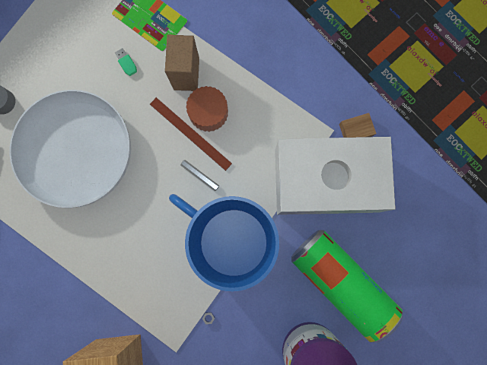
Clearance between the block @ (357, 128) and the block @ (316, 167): 0.005 metres
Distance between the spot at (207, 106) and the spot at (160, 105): 0.067 metres
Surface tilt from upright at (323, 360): 34 degrees
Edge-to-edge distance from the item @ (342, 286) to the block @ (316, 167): 0.020 metres
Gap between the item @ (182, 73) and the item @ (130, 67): 0.048 metres
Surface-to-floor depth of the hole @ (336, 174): 0.019 metres
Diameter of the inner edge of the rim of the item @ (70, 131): 0.140 metres
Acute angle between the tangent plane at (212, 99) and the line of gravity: 90 degrees
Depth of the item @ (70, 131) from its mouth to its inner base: 0.025 metres
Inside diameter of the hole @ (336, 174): 0.034 metres
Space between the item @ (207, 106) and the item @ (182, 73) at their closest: 0.006 metres
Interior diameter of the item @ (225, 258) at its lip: 0.092 metres
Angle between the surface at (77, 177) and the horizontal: 0 degrees
